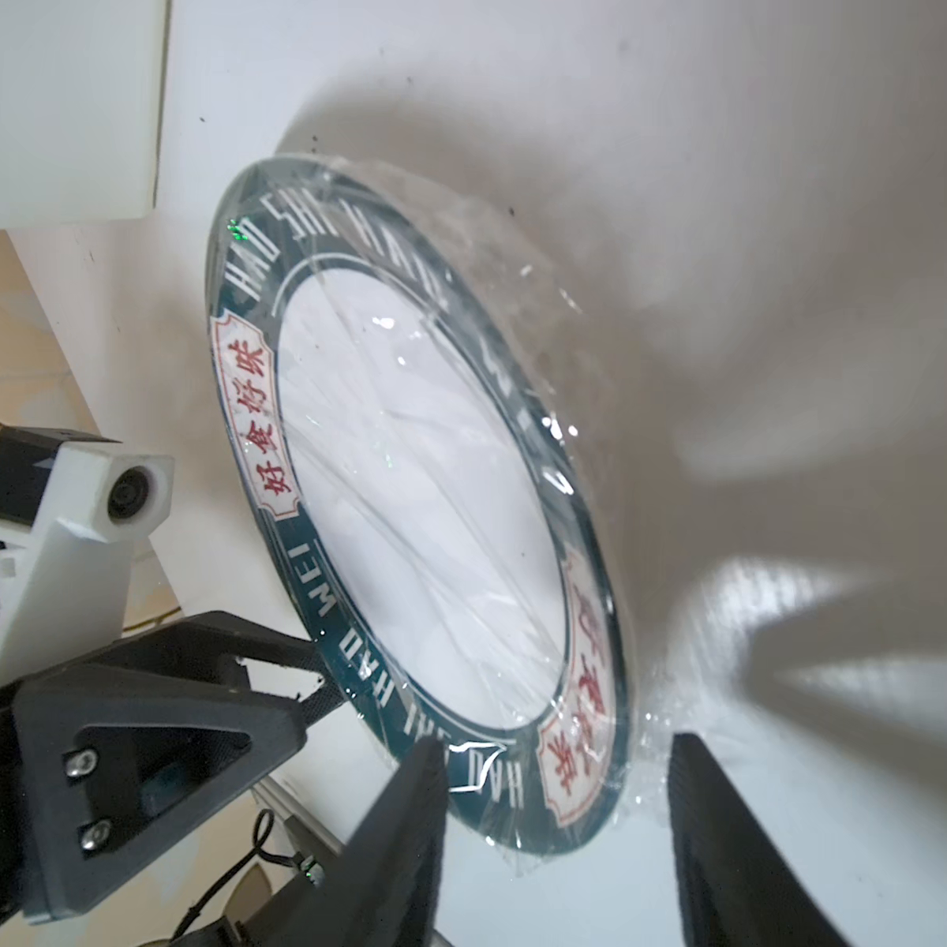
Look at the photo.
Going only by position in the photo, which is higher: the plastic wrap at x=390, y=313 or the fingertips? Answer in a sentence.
In the photo, the plastic wrap at x=390, y=313 appears higher than the fingertips.
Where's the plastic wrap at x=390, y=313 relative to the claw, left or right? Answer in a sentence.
With respect to the fingers, the plastic wrap at x=390, y=313 is located on the left.
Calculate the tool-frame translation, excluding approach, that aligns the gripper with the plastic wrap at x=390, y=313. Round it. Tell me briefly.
The gripper should go 4 cm left and 6 cm up.
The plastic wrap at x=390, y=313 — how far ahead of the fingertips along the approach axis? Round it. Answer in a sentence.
The approach-axis offset between the TCP and the plastic wrap at x=390, y=313 is 6 cm.
